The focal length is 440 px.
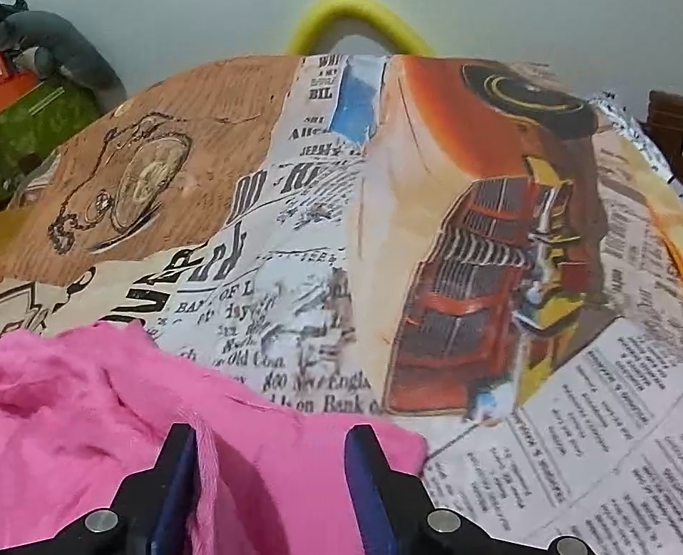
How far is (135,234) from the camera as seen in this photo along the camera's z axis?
1.361 feet

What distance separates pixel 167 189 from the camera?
1.395ft

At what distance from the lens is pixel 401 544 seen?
68mm

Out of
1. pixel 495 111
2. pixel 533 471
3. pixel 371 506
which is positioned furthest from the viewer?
pixel 495 111

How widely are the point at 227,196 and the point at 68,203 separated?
29.8cm

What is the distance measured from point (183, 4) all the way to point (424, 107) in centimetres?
114.7

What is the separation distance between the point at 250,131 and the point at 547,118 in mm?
314

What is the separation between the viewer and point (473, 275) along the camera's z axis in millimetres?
200

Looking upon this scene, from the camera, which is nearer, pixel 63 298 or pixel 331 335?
pixel 331 335

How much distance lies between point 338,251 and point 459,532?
0.558 feet

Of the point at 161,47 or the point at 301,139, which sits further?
the point at 161,47

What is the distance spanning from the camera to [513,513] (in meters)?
0.13

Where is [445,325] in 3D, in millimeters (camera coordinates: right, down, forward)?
(45, 20, 185)

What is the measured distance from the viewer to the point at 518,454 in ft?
0.47

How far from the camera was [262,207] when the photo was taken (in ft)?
1.02

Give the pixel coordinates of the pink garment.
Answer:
(110, 430)

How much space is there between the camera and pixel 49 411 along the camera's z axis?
6.38 inches

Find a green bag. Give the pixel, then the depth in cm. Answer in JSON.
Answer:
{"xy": [18, 145], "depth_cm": 111.6}

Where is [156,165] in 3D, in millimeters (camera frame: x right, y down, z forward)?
(-214, -138, 481)
